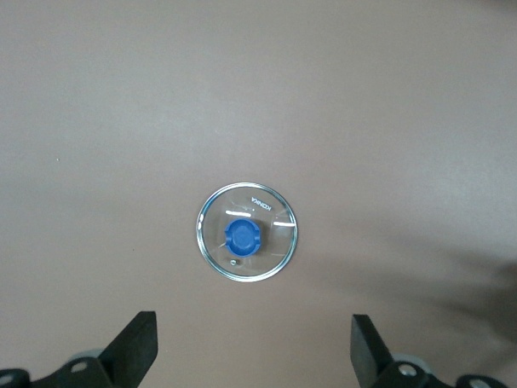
**How far to the side of the end effector does the lid at (x=247, y=226) lie (mm)? Return JSON. Count right as positive.**
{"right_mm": -34}

**If I'm looking through this camera, how far away is the lid at (x=247, y=226) (mm)? Return JSON.**
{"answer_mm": 518}

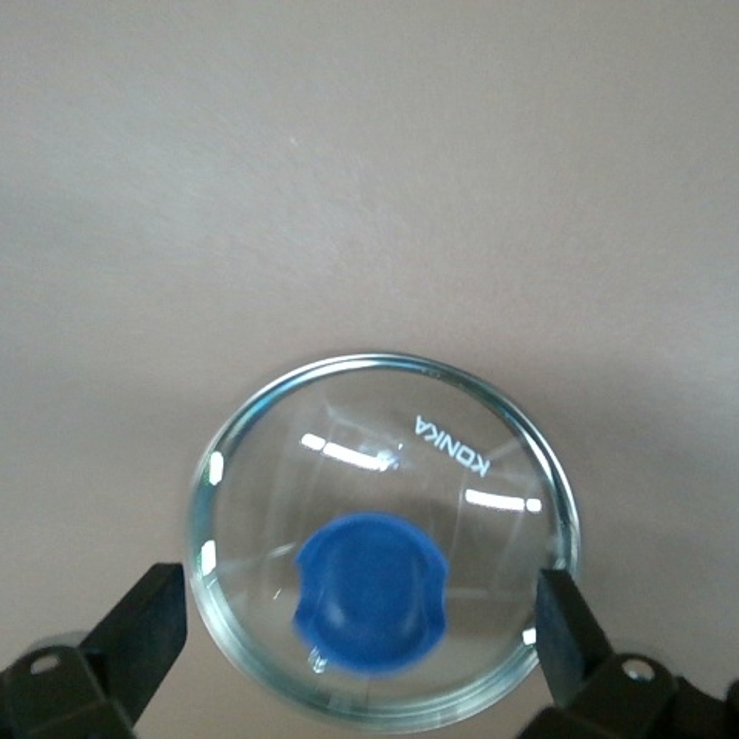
**How far to the side of the end effector does the lid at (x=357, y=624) lie (mm)? Return JSON. Use signs: + is right.**
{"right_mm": -5}

**If I'm looking through this camera, how far away is the lid (mm)? Return JSON.**
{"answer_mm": 218}

